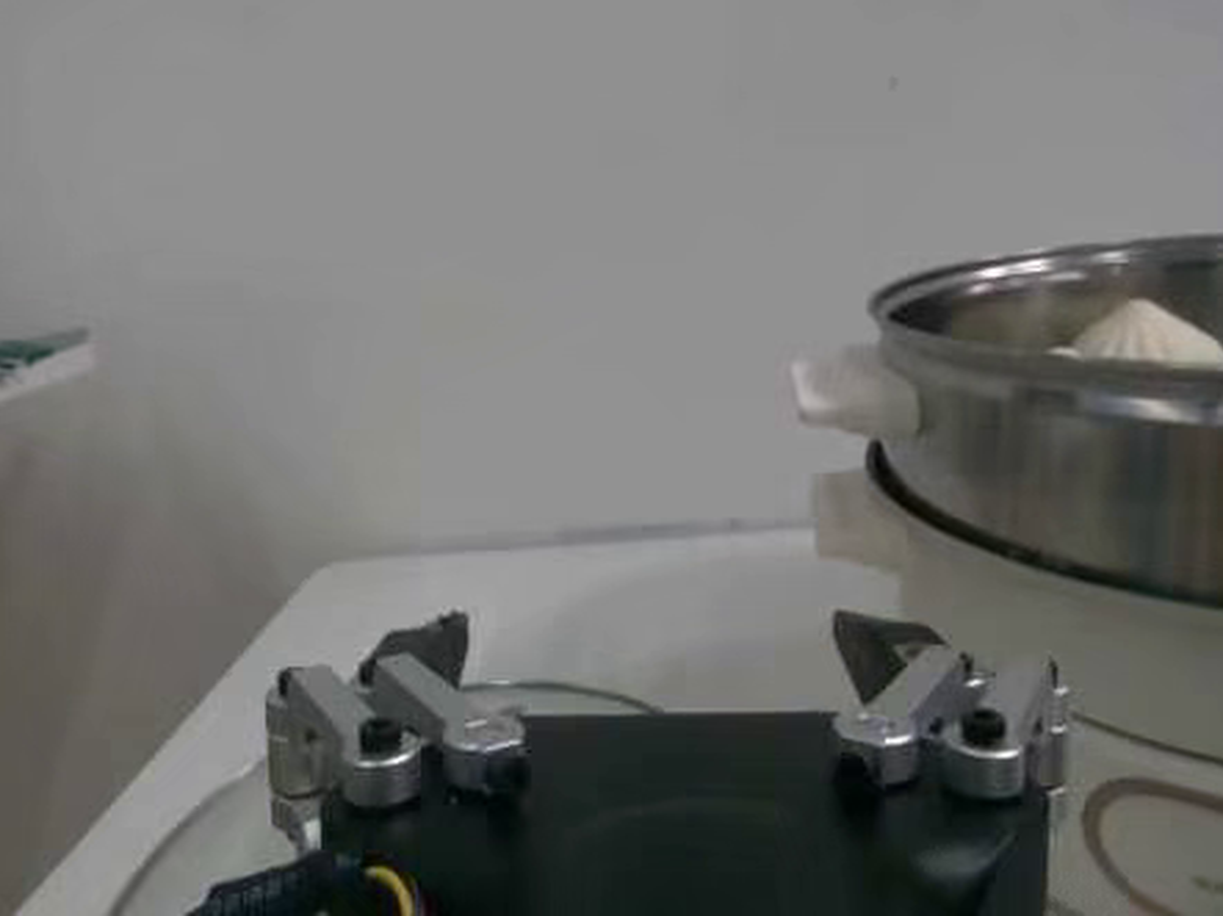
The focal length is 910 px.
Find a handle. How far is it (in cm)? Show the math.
Pixel: (853, 394)
Opposite edges: (795, 392), (914, 392)
Apparent span = 914 - 795 = 119 px
Actual span ≈ 4.5 cm
Distance = focal length * actual span / apparent span = 910 * 4.5 / 119 = 34.4 cm
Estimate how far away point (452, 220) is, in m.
0.680
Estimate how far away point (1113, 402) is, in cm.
26.4
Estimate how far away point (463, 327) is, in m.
0.701
